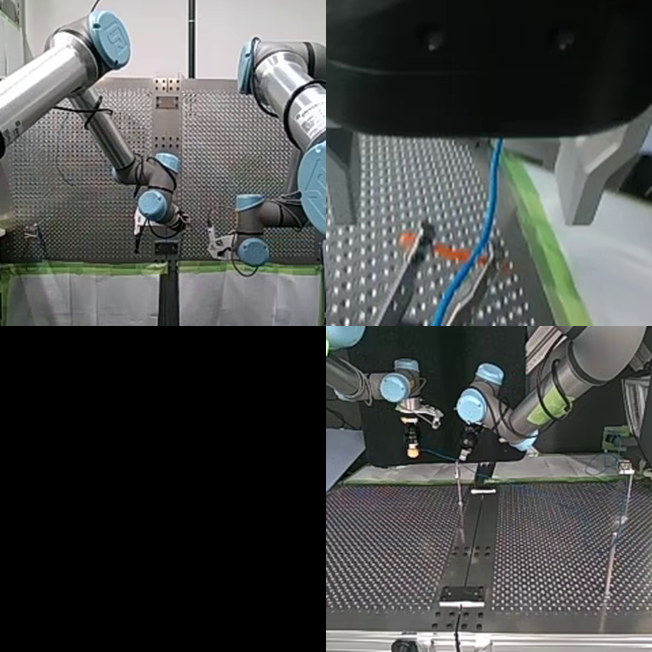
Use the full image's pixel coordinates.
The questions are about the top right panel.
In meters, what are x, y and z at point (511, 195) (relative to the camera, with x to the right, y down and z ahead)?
(0.027, 0.039, 0.727)

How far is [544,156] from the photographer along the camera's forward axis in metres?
0.917

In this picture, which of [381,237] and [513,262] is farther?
[513,262]

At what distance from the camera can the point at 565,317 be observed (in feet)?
1.718

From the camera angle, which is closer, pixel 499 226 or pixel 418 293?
pixel 418 293

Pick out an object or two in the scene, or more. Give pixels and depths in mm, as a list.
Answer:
- orange-tipped clip (389,311): 200 mm

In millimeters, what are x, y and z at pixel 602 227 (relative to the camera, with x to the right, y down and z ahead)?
(145, 84, 780)

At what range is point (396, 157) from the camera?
67.6 cm

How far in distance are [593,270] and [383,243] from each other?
25.5 centimetres

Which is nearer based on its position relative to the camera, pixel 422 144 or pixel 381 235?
pixel 381 235

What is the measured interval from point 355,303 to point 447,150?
1.245 ft

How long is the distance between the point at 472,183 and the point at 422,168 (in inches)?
2.56

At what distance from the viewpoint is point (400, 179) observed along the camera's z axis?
24.82 inches

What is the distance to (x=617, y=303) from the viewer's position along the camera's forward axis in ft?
1.992

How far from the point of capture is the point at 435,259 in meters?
0.513

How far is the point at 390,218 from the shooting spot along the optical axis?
21.47 inches

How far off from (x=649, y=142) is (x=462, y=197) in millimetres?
397

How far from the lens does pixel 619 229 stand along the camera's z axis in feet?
2.661
